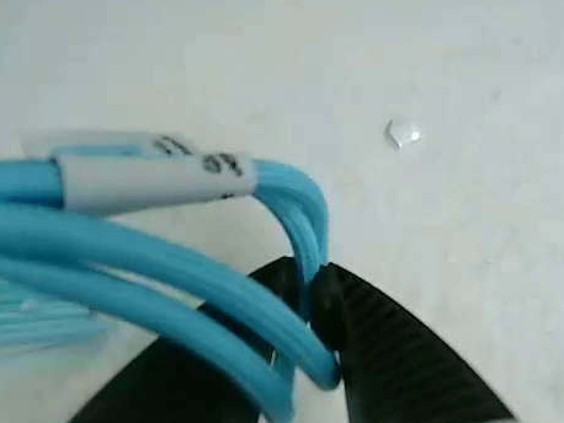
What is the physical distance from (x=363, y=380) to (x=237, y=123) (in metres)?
0.18

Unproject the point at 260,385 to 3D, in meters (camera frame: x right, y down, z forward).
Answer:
(-0.004, 0.032, 0.103)

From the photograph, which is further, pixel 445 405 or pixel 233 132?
pixel 233 132

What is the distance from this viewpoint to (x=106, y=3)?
31.7 centimetres

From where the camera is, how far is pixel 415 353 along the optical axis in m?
0.10

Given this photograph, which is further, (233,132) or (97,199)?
(233,132)

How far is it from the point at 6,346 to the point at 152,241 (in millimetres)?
164

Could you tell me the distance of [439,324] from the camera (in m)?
0.20

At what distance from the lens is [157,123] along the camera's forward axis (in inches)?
10.55

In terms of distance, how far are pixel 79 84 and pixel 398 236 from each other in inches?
7.10

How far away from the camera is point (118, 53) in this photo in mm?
296

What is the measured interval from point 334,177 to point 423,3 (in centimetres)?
11.0

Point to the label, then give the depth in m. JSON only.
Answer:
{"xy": [152, 182], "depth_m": 0.095}

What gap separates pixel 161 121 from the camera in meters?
0.27

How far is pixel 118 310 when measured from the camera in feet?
0.32

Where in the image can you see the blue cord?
(176,251)

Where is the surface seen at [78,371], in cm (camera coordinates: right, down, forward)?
(-7.7, 6.1, 22.1)

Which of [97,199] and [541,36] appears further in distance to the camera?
[541,36]

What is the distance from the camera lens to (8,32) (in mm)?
321
